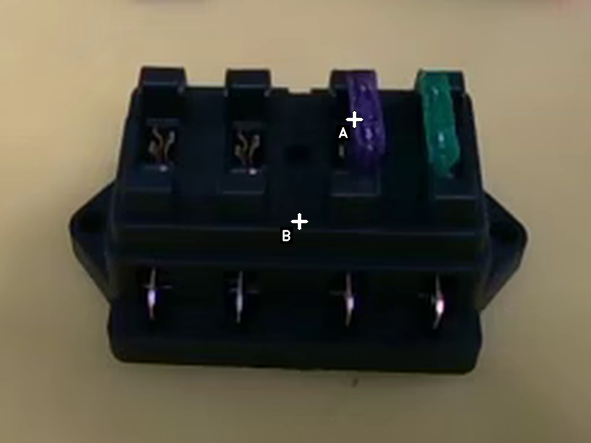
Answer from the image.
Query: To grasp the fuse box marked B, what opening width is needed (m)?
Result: Around 0.049 meters, I'd say.
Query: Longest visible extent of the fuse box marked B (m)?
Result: 0.085 meters, roughly.
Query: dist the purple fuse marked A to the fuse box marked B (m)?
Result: 0.019 meters or so.
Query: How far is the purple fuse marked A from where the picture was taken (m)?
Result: About 0.158 meters from the camera.
